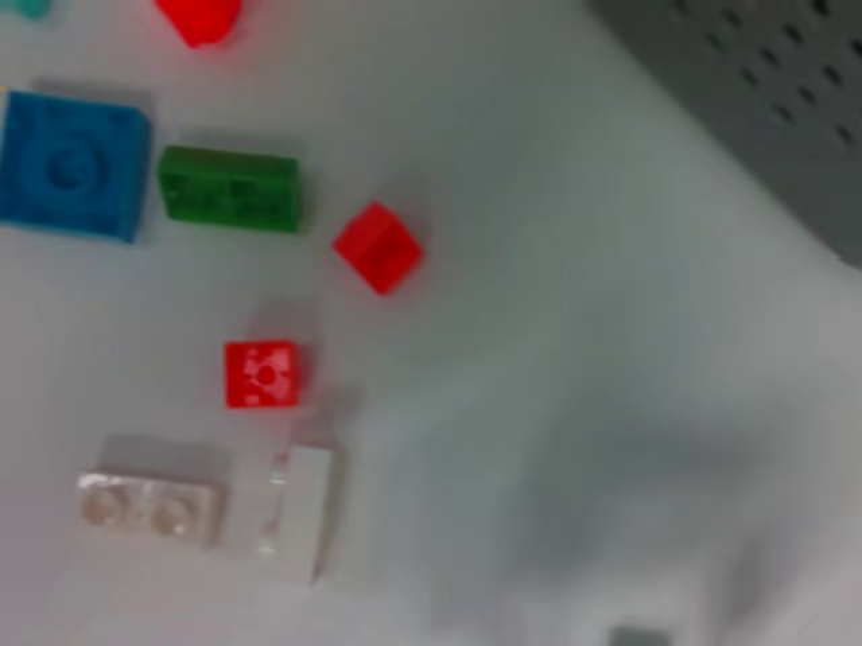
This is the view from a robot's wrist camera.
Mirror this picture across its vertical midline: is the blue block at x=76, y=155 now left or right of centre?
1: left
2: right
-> 2: right
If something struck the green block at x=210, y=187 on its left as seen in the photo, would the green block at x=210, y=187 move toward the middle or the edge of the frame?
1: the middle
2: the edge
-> 1: the middle
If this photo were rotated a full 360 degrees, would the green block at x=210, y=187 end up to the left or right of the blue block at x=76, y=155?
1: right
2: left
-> 1: right
